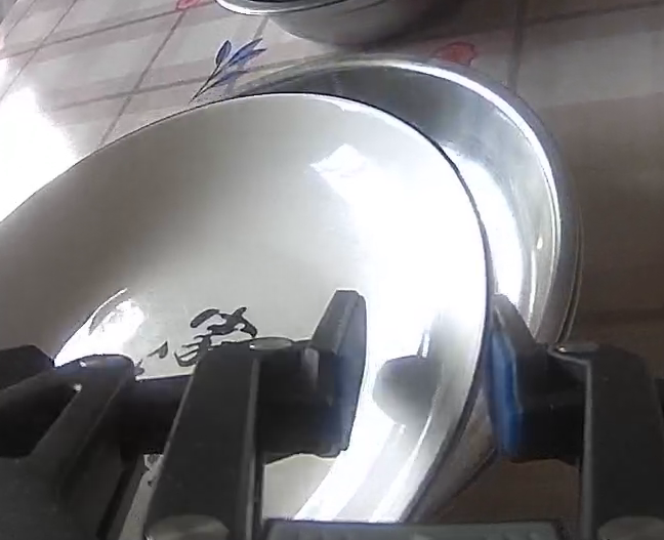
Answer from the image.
### Please report the distance between the lens and pixel (71, 211).
A. 115 millimetres B. 746 millimetres C. 214 millimetres D. 400 millimetres
C. 214 millimetres

### what is distance of the steel plate located at (526, 163) to the camera
A. 385 millimetres B. 189 millimetres
B. 189 millimetres

### What's the depth of pixel (144, 100) in this frame?
A. 750 millimetres B. 1409 millimetres C. 2650 millimetres D. 399 millimetres
D. 399 millimetres

### So how far away from us is pixel (620, 201) in this picture?
A. 439 millimetres B. 1578 millimetres C. 232 millimetres D. 833 millimetres
C. 232 millimetres

### Tell me the distance between pixel (71, 211) and the steel plate located at (526, 163).
A. 128 millimetres B. 91 millimetres C. 65 millimetres D. 46 millimetres
A. 128 millimetres

### Of pixel (545, 204) and pixel (265, 357), which is a longer way from the camera?
A. pixel (545, 204) B. pixel (265, 357)
A. pixel (545, 204)

### Along the viewing direction, how far away is pixel (216, 126)?
A. 201 millimetres B. 286 millimetres
A. 201 millimetres

### Please tell me the depth of pixel (259, 133) as seen from the camera.
A. 546 millimetres B. 194 millimetres C. 274 millimetres D. 387 millimetres
B. 194 millimetres

